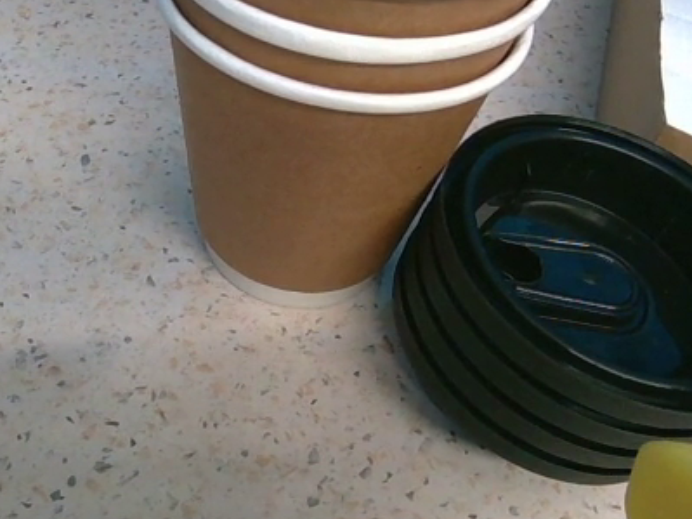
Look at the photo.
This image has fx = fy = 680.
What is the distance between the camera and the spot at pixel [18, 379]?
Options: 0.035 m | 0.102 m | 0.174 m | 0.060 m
0.174 m
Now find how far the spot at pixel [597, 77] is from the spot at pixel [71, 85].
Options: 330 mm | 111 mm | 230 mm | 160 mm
230 mm
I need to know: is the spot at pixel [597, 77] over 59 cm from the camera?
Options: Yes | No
No
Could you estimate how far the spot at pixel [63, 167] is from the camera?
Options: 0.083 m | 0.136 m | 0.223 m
0.223 m
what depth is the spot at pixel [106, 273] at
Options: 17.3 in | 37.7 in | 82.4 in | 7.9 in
7.9 in
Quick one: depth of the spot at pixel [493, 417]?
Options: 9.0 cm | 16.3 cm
16.3 cm
